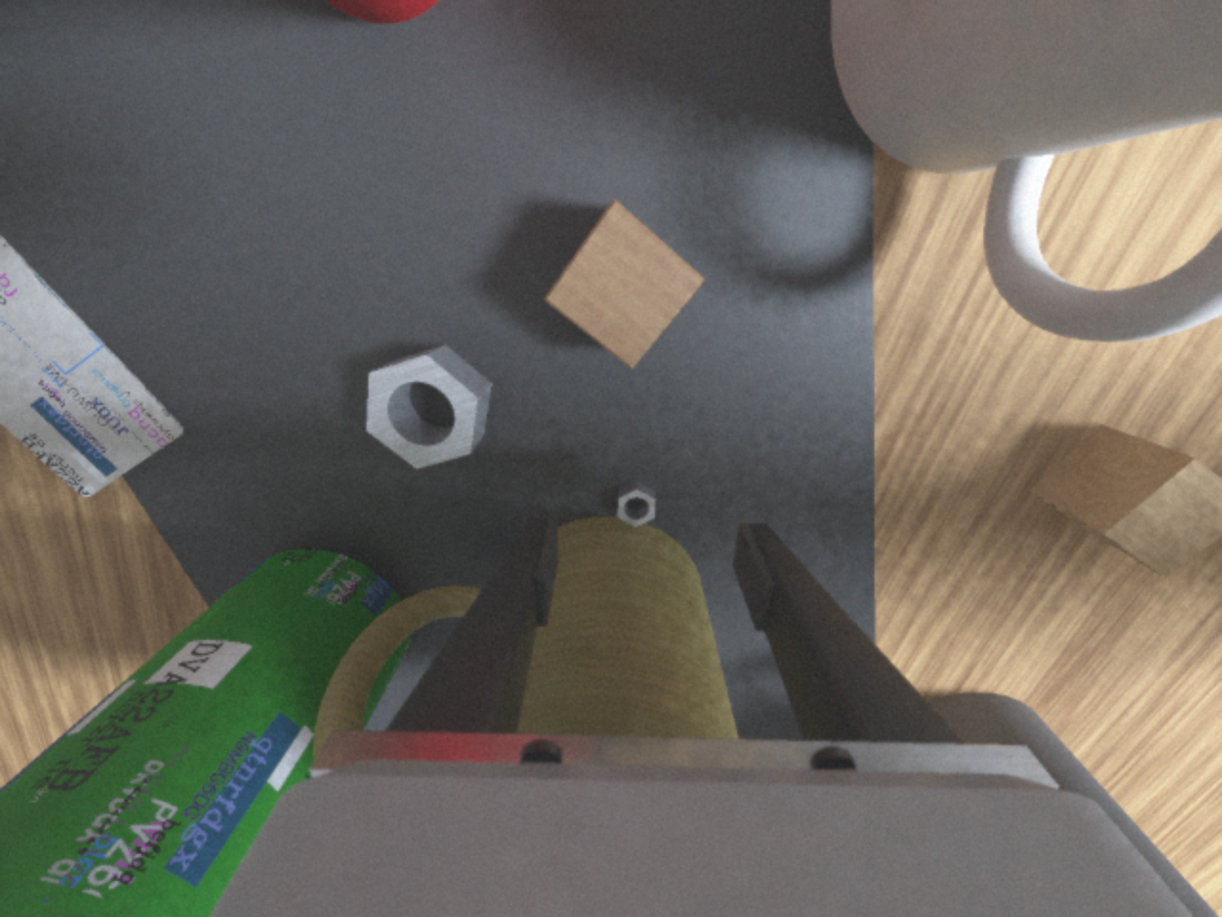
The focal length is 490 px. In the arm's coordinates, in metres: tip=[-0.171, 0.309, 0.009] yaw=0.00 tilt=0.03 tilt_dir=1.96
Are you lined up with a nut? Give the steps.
Nut: pixel (636, 514)
Where the gripper would land: (639, 460)
Error right in the picture ≈ -0.001 m
Error up in the picture ≈ -0.020 m
Picture right, in the arm's axes = (cos(yaw), sin(yaw)) = (cos(0.00), sin(0.00)) = (1.000, 0.000)
Picture up, in the arm's axes = (-sin(yaw), cos(yaw)) = (0.000, 1.000)
Move = error right * picture right + error up * picture up = -0.001 * (1.000, 0.000) + (-0.020) * (0.000, 1.000) = (-0.001, -0.020) m
Target = tip + move = (-0.171, 0.309) + (-0.001, -0.020) = (-0.172, 0.289) m
Length of the move = sqrt((-0.001)^2 + (-0.020)^2) = 0.02002 m
Lined up (within 0.02 m)? 0.02002 >= 0.02, so no
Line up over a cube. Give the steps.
Cube: pixel (623, 285)
Where the gripper would land: (639, 460)
Error right in the picture ≈ -0.008 m
Error up in the picture ≈ 0.059 m
Picture right, in the arm's axes = (cos(yaw), sin(yaw)) = (cos(0.00), sin(0.00)) = (1.000, 0.000)
Picture up, in the arm's axes = (-sin(yaw), cos(yaw)) = (0.000, 1.000)
Move = error right * picture right + error up * picture up = -0.008 * (1.000, 0.000) + 0.059 * (0.000, 1.000) = (-0.008, 0.059) m
Target = tip + move = (-0.171, 0.309) + (-0.008, 0.059) = (-0.179, 0.368) m
Length of the move = sqrt((-0.008)^2 + 0.059^2) = 0.060 m
Lined up before moving (within 0.02 m)? 0.060 >= 0.02, so no
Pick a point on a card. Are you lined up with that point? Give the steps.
Card: pixel (69, 386)
Where the gripper would land: (639, 460)
Error right in the picture ≈ -0.192 m
Error up in the picture ≈ 0.022 m
Picture right, in the arm's axes = (cos(yaw), sin(yaw)) = (cos(0.00), sin(0.00)) = (1.000, 0.000)
Picture up, in the arm's axes = (-sin(yaw), cos(yaw)) = (0.000, 1.000)
Move = error right * picture right + error up * picture up = -0.192 * (1.000, 0.000) + 0.022 * (0.000, 1.000) = (-0.192, 0.022) m
Target = tip + move = (-0.171, 0.309) + (-0.192, 0.022) = (-0.363, 0.331) m
Length of the move = sqrt((-0.192)^2 + 0.022^2) = 0.193 m
Lined up (within 0.02 m)? 0.193 >= 0.02, so no
